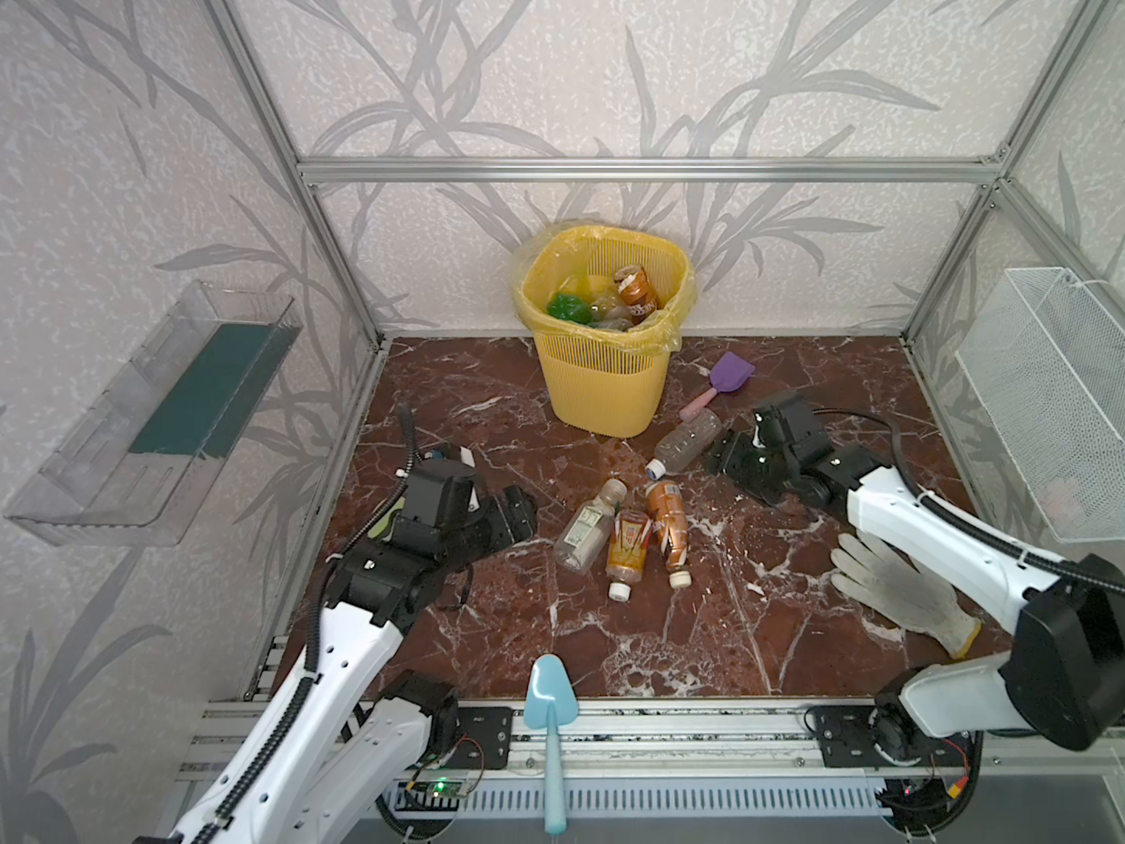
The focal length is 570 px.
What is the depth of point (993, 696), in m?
0.515
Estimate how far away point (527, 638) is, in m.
0.837
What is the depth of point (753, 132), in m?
0.950
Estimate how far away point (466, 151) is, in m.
0.965
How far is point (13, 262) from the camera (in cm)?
53.4
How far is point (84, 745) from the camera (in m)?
0.602
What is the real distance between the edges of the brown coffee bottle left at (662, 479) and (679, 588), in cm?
16.9
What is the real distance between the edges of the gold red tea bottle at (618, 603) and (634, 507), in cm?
14.5
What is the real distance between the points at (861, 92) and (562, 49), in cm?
47.7
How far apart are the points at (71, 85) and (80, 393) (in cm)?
32.3
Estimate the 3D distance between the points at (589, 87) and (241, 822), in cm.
93.9
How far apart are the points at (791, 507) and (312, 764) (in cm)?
76.4
